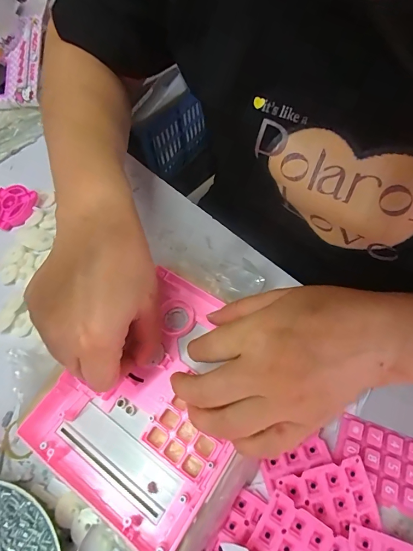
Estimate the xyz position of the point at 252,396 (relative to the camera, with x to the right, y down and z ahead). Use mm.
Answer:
(27, 71, 205)

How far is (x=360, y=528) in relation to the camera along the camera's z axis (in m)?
0.23

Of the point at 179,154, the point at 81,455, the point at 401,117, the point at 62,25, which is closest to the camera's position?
the point at 401,117

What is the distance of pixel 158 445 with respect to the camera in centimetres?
24.3

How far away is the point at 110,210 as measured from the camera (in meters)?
0.23

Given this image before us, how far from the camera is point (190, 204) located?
0.38 metres

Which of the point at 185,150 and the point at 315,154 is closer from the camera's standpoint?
the point at 315,154

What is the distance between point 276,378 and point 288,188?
0.13 metres

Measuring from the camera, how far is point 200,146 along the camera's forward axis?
3.683 ft

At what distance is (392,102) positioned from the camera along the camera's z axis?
0.20 meters

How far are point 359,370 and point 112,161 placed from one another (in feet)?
0.71

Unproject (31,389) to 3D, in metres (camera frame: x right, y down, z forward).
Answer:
(-0.145, 0.094, 0.288)

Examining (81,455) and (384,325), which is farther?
(81,455)

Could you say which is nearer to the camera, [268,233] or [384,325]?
[384,325]

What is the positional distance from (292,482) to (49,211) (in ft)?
1.17

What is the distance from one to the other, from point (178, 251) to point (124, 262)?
0.15 meters

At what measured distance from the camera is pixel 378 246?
23.0 centimetres

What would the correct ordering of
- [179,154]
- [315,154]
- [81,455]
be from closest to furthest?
[315,154], [81,455], [179,154]

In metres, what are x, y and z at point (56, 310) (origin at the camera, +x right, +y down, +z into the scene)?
(-0.091, 0.021, 0.211)

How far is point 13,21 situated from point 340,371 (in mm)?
586

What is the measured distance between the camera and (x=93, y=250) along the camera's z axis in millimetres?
214

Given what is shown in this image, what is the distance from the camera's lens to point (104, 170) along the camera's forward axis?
24.1cm

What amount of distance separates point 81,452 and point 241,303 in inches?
6.08
